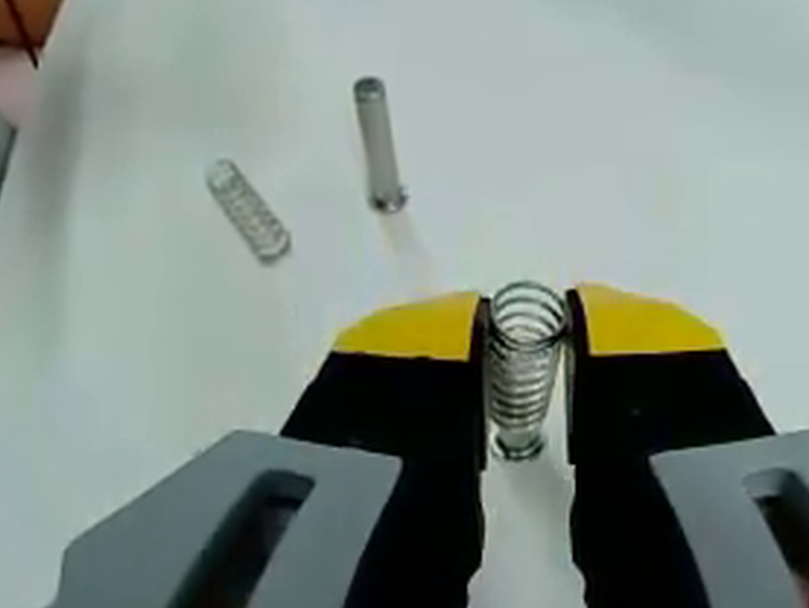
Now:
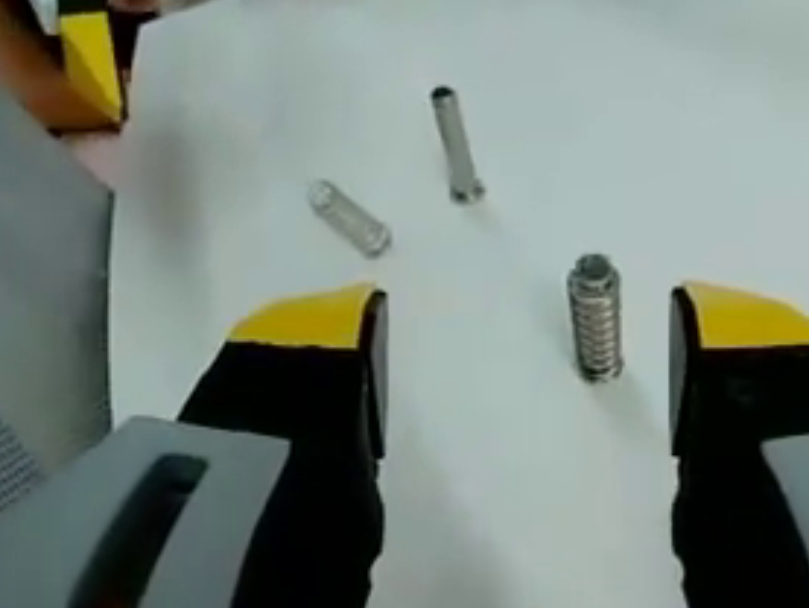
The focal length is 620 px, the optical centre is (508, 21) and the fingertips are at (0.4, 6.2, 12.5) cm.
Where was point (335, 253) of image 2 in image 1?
[223, 254]
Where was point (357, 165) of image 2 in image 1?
[268, 149]
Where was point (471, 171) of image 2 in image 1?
[395, 176]
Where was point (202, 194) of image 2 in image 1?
[82, 171]
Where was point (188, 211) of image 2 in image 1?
[64, 190]
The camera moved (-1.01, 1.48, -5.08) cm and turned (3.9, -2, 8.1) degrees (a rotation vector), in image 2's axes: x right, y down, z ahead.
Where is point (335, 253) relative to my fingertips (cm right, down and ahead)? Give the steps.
In image 1: (223, 254)
Lens distortion: too large to triangulate
Estimated depth: about 26.3 cm
Right of the camera: about -8.0 cm
Down from the camera: about 10.7 cm
From the fingertips = (right, down, depth) - fingertips = (-8.0, 10.7, 26.3) - (0.4, 6.2, 12.5) = (-8.4, 4.5, 13.8) cm
Between the fingers? no
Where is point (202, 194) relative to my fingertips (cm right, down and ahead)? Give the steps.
In image 1: (82, 171)
Lens distortion: too large to triangulate
Estimated depth: about 30.8 cm
Right of the camera: about -17.2 cm
Down from the camera: about 9.7 cm
From the fingertips = (right, down, depth) - fingertips = (-17.2, 9.7, 30.8) - (0.4, 6.2, 12.5) = (-17.6, 3.5, 18.3) cm
Between the fingers? no
